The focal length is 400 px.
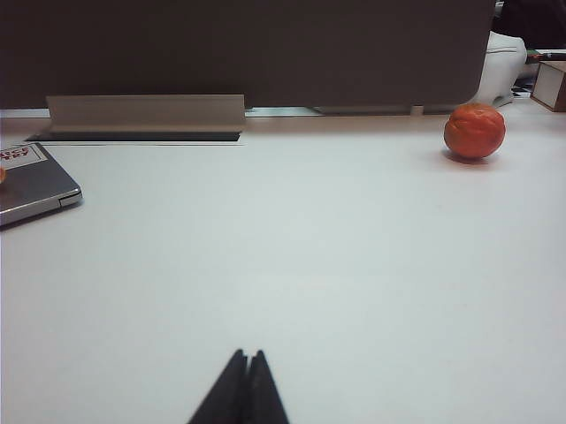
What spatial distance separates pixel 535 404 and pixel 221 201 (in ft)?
1.169

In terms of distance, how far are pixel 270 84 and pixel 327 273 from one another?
470 mm

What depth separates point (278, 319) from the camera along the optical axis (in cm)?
31.4

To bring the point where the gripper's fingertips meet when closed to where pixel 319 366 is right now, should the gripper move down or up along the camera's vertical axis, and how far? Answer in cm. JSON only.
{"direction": "down", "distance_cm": 6.9}

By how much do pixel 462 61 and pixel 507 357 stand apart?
1.868ft

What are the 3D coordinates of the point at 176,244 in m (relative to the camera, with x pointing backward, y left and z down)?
(-0.408, 0.113, 0.034)

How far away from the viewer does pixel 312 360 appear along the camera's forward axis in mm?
280

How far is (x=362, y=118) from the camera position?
75.2 centimetres

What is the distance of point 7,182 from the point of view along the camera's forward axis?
49.6 centimetres

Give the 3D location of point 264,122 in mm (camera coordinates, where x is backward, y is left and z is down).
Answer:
(-752, 43, -166)

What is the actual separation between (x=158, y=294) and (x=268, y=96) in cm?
49.4

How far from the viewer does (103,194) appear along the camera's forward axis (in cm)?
50.8

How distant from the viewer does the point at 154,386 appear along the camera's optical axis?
265 mm

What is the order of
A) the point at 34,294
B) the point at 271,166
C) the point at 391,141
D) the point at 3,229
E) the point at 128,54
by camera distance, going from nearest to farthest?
the point at 34,294 < the point at 3,229 < the point at 271,166 < the point at 391,141 < the point at 128,54

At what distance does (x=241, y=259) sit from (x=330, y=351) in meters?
0.133

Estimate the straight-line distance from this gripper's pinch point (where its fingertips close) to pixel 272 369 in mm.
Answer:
193

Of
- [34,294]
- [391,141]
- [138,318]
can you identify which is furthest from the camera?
[391,141]

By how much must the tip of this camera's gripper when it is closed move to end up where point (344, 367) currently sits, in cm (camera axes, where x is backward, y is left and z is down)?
(-17.9, -4.7, 6.9)

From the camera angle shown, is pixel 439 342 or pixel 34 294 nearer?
pixel 439 342

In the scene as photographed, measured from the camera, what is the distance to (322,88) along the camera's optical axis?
730 mm

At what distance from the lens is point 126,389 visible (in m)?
0.264

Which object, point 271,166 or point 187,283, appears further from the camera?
point 271,166

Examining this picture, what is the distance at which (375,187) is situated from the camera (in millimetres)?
507

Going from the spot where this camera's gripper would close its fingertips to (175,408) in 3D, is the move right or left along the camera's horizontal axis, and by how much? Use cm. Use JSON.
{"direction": "left", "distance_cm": 6.1}

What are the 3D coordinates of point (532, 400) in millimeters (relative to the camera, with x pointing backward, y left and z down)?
(-250, -152, 118)

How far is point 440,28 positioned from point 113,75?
57.5cm

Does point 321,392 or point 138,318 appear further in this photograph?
point 138,318
